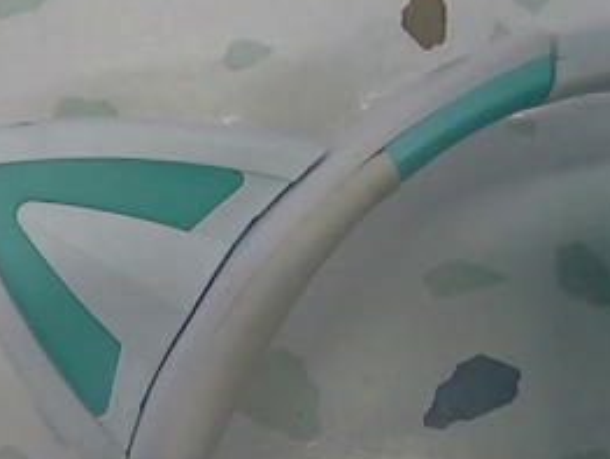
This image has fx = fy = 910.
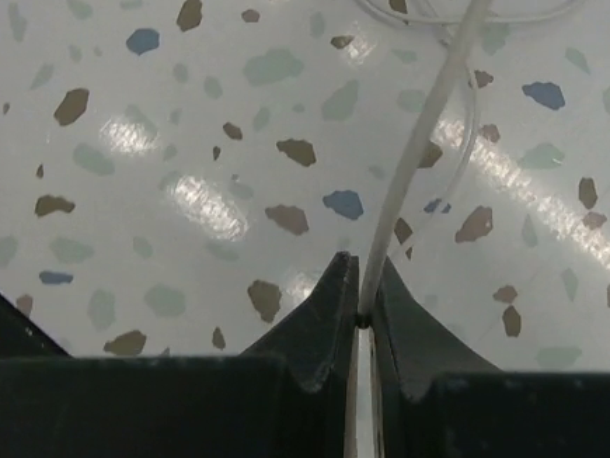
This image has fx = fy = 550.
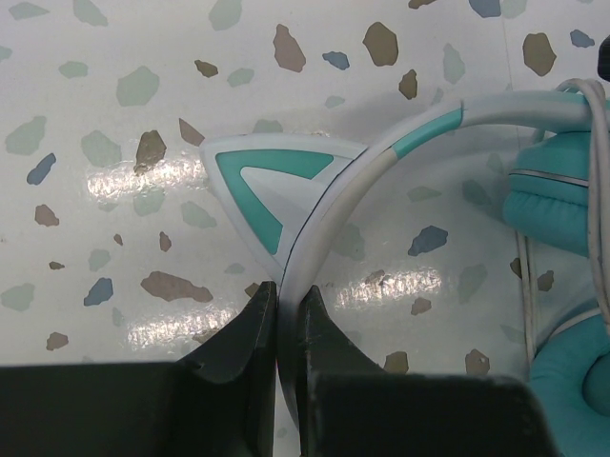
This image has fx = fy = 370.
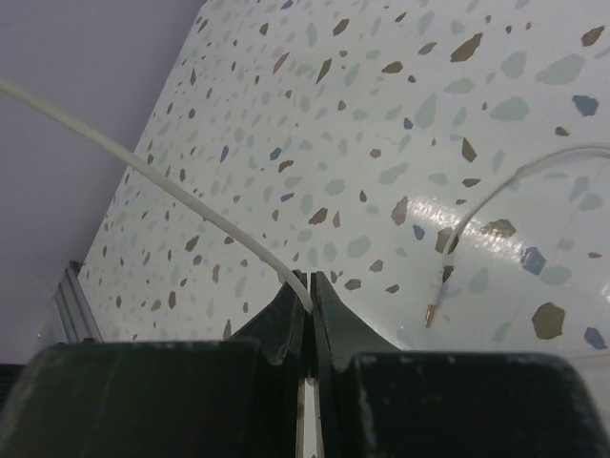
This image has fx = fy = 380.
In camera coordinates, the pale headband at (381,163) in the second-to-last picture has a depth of 11 centimeters.
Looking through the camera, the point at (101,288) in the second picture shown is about 27 centimeters away.
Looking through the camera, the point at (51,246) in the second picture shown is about 27 centimeters away.
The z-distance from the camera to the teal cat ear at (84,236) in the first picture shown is 12 centimeters.
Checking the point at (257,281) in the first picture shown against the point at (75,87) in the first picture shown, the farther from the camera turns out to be the point at (75,87) in the first picture shown.
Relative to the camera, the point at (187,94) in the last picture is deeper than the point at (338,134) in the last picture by 21 centimeters.
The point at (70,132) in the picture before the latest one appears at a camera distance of 16 centimeters.
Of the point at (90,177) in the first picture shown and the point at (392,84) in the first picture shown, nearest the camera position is the point at (90,177) in the first picture shown.
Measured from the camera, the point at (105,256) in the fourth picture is 57 centimeters away.
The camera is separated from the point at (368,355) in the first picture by 17 centimeters.
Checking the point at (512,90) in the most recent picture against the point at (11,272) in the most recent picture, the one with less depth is the point at (512,90) in the most recent picture.
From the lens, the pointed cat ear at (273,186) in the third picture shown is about 12 centimeters away.
